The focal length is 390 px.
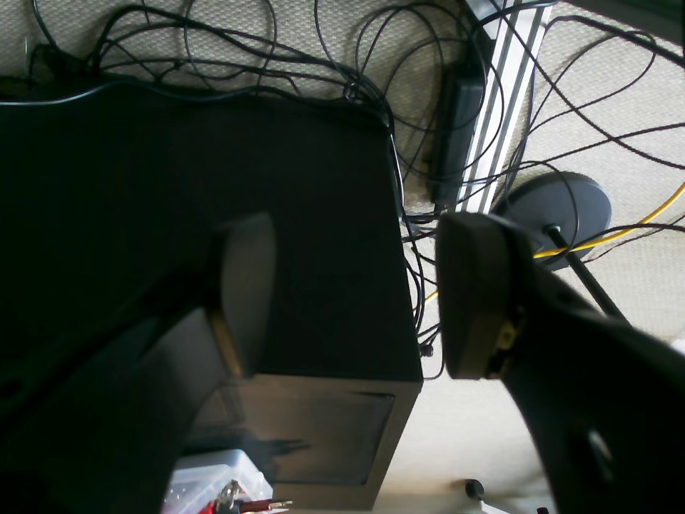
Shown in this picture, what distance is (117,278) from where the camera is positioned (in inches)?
11.05

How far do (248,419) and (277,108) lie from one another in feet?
1.36

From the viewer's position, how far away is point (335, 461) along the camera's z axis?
11.91 inches

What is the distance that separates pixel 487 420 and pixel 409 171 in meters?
0.87

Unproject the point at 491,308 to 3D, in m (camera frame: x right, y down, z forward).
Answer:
(0.032, 0.011, 0.081)

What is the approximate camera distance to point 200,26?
0.55 metres

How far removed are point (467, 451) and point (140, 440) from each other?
139.7 cm

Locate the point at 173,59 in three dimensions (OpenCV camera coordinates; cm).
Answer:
(-24.1, -28.4, 57.3)

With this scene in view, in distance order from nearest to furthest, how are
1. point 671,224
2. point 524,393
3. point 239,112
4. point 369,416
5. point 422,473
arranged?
point 524,393 < point 369,416 < point 239,112 < point 671,224 < point 422,473

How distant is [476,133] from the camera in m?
0.58

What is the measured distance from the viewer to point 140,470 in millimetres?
73

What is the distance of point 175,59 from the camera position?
22.56 inches

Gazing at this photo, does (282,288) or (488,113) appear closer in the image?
(282,288)

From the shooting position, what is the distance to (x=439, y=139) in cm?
59.6

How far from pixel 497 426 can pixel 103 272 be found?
1.20 metres

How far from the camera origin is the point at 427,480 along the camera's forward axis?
1.39m

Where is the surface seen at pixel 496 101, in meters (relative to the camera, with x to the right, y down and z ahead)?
(0.226, -0.226, 0.553)

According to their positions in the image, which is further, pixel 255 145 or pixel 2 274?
pixel 255 145

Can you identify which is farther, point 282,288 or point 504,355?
point 282,288

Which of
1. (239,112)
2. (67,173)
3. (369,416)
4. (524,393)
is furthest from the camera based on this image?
(239,112)

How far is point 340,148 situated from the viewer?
0.46m

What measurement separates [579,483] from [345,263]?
24.2 cm

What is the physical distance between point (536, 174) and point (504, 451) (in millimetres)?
991
